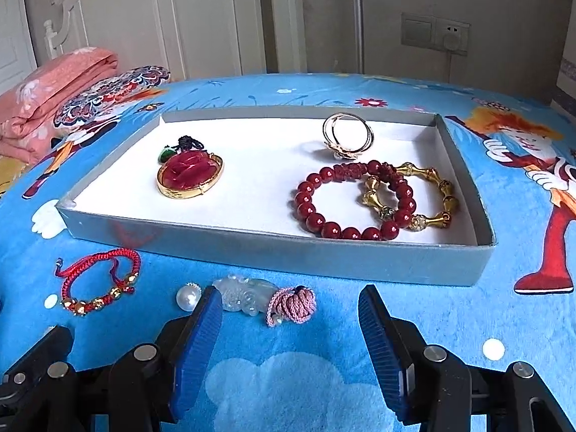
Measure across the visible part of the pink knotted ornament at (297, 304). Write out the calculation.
True size ≈ 2.4 cm
Endpoints: (267, 307), (316, 303)
Apparent size = √((316 − 267)² + (307 − 303)²) = 49 px
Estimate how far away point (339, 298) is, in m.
0.156
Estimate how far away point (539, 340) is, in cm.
11.6
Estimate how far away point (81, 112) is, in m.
0.629
